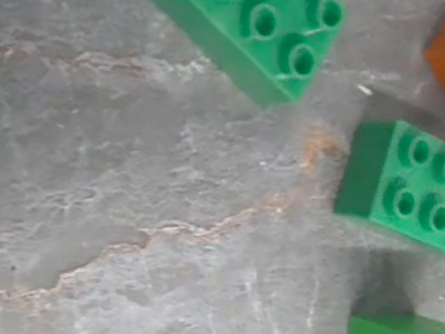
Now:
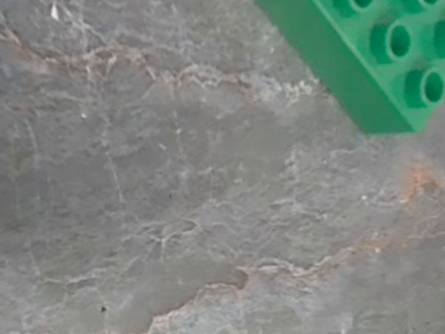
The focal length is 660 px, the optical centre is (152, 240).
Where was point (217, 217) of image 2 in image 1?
[117, 185]
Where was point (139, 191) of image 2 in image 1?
[41, 165]
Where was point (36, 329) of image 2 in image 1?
out of view
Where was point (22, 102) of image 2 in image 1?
out of view
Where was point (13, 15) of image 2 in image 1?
out of view
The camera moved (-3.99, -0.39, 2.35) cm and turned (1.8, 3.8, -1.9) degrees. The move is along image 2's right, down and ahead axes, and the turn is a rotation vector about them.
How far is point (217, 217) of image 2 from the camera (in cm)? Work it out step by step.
Match in image 1: (117, 185)
Lens distortion: small
Corrected for the turn = (117, 185) rotated by (-1.8, -3.8, 1.9) degrees = (75, 204)
Parallax in x = 75 − 217 = -142 px
Pixels from centre = 75 − 152 = -77 px
Depth = (focal length × move right − pixels from centre × move ahead) ÷ parallax = (660 × (-3.99) − (-77) × 2.35) ÷ (-142) = (-2633.4 − (-180.95)) ÷ (-142) = -2452.45 ÷ (-142) = 17.3 cm
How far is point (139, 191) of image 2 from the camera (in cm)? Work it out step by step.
Match in image 1: (41, 165)
Lens distortion: small
Corrected for the turn = (41, 165) rotated by (-1.8, -3.8, 1.9) degrees = (-2, 181)
Parallax in x = -2 − 139 = -141 px
Pixels from centre = -2 − 152 = -154 px
Depth = (focal length × move right − pixels from centre × move ahead) ÷ parallax = (660 × (-3.99) − (-154) × 2.35) ÷ (-141) = (-2633.4 − (-361.9)) ÷ (-141) = -2271.5 ÷ (-141) = 16.1 cm
